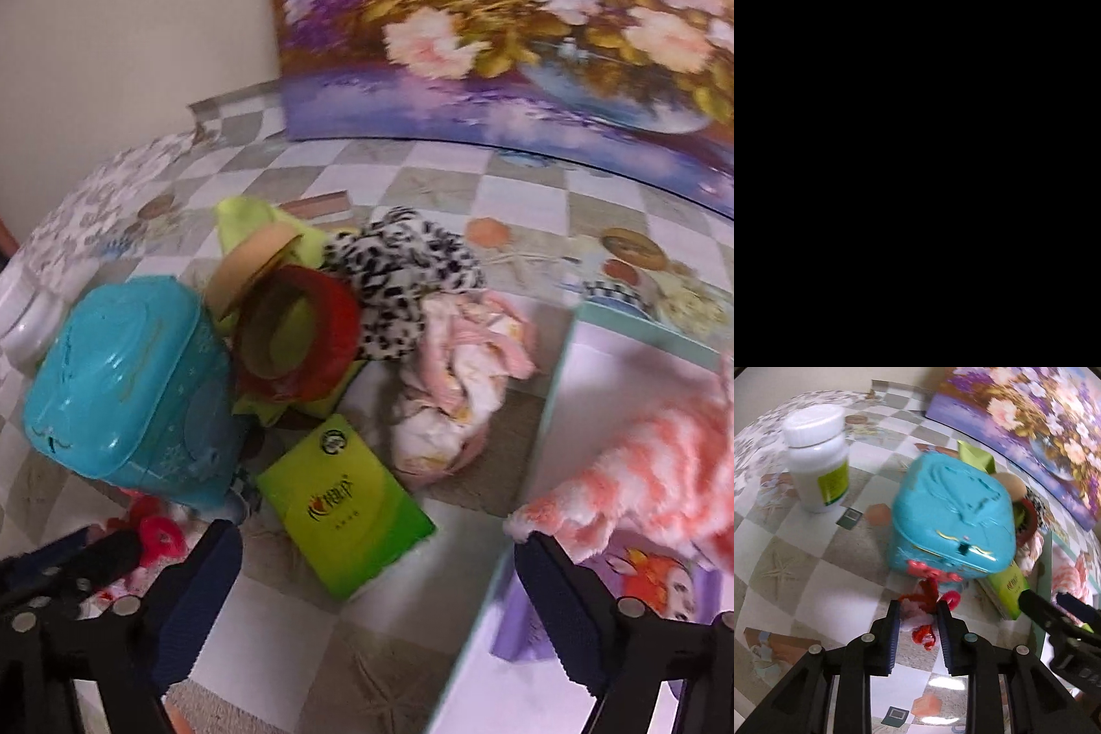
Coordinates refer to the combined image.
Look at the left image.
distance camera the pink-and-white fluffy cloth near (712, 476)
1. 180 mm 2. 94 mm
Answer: 2
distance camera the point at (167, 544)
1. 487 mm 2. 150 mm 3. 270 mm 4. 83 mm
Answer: 2
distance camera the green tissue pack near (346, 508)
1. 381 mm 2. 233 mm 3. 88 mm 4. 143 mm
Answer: 4
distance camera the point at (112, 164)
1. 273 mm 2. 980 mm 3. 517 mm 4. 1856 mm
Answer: 3
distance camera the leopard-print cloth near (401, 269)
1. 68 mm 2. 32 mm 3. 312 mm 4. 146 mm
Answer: 4
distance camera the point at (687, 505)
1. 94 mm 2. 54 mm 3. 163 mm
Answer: 1
